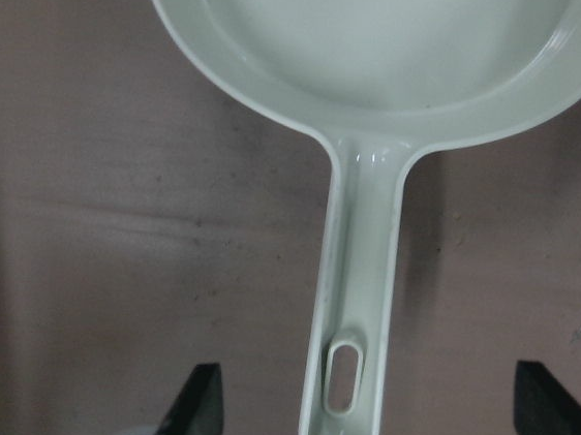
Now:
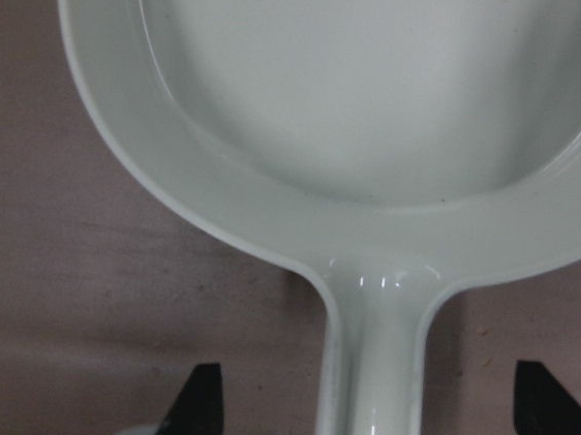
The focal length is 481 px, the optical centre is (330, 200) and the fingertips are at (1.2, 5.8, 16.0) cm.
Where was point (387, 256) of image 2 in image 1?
[378, 138]
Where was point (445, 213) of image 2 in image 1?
[428, 115]
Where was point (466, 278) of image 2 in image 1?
[434, 147]
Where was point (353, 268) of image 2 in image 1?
[352, 144]
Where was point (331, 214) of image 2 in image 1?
[338, 115]
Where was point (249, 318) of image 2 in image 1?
[271, 201]
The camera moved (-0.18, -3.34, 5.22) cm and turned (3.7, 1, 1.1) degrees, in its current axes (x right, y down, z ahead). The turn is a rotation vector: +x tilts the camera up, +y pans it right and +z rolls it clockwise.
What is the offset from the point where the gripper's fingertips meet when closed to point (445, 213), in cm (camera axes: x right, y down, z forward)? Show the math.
In image 1: (428, 115)
Lens distortion: small
Without the rotation = (428, 115) rotated by (-3.7, -1, -1.1) degrees = (417, 145)
Shift in y = 145 - 213 = -68 px
Pixels from centre = 145 - 200 = -55 px
Depth = (focal length * move down - pixels from centre * move ahead) / shift = (481 * (-3.34) - (-55) * 5.22) / (-68) = (-1606.54 - (-287.1)) / (-68) = -1319.44 / (-68) = 19.4 cm
Right of the camera = (x - centre x) * depth / focal length = (445 - 330) * 19.4 / 481 = 4.6 cm
Down from the camera = (y - centre y) * depth / focal length = (213 - 200) * 19.4 / 481 = 0.5 cm
Offset = (right, down, depth) - fingertips = (4.6, 0.5, 19.4) - (1.2, 5.8, 16.0) = (3.4, -5.3, 3.4) cm
Between the fingers? no
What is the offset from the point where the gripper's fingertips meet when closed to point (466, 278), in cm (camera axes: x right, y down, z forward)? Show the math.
In image 1: (434, 147)
Lens distortion: small
Without the rotation = (434, 147) rotated by (-3.7, -1, -1.1) degrees = (424, 177)
Shift in y = 177 - 278 = -101 px
Pixels from centre = 177 - 200 = -23 px
Depth = (focal length * move down - pixels from centre * move ahead) / shift = (481 * (-3.34) - (-23) * 5.22) / (-101) = (-1606.54 - (-120.06)) / (-101) = -1486.48 / (-101) = 14.7 cm
Right of the camera = (x - centre x) * depth / focal length = (466 - 330) * 14.7 / 481 = 4.2 cm
Down from the camera = (y - centre y) * depth / focal length = (278 - 200) * 14.7 / 481 = 2.4 cm
Offset = (right, down, depth) - fingertips = (4.2, 2.4, 14.7) - (1.2, 5.8, 16.0) = (3.0, -3.4, -1.3) cm
Between the fingers? no
